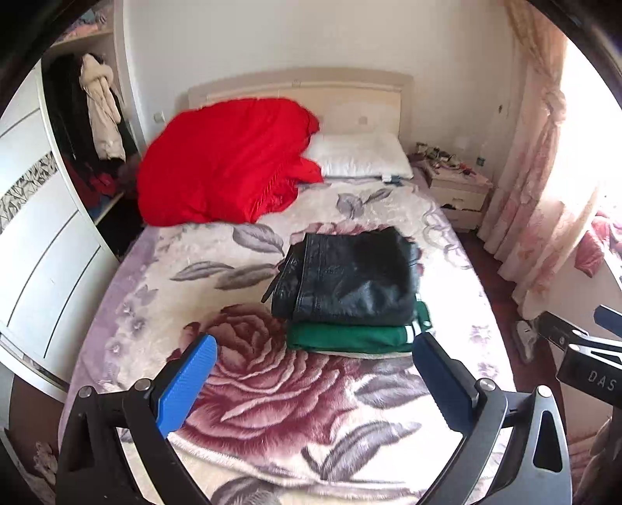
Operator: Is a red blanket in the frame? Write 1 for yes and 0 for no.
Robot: 1
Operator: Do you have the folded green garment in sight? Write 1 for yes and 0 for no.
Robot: 1
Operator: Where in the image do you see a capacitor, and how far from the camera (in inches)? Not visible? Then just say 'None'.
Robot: None
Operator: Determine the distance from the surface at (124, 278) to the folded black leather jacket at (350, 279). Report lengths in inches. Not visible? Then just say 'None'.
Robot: The distance is about 29.6 in.
